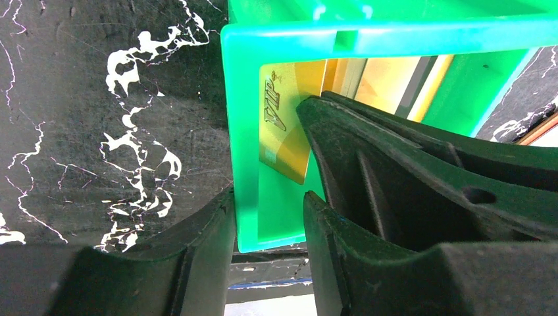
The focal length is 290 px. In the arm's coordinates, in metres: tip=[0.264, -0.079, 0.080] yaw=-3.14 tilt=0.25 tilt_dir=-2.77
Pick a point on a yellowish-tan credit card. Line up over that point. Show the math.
Yellowish-tan credit card: at (291, 81)
Where the gripper would land: (256, 149)
Offset right in the image ≈ 0.019 m
Offset up in the image ≈ 0.046 m
Image right, in the arm's axes = (cos(yaw), sin(yaw)) = (cos(-3.14), sin(-3.14)) = (-1.000, -0.002)
Image up, in the arm's axes = (-sin(yaw), cos(yaw)) = (0.002, -1.000)
Move = offset right * image right + offset up * image up = 0.019 * (-1.000, -0.002) + 0.046 * (0.002, -1.000) = (-0.019, -0.046) m
Target = tip + move = (0.264, -0.079) + (-0.019, -0.046) = (0.245, -0.125) m
Distance to move = sqrt((-0.019)^2 + (-0.046)^2) = 0.050 m
Lined up before the move (within 0.02 m)? 0.050 >= 0.02, so no
